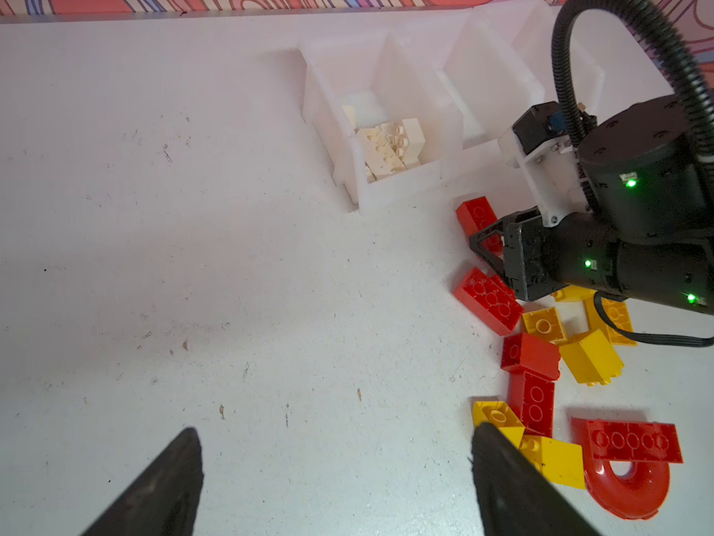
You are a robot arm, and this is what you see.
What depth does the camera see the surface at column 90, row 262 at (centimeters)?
31.3 cm
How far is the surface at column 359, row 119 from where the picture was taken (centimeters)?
43.8 cm
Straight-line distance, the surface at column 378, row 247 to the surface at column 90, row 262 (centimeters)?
28.7 cm
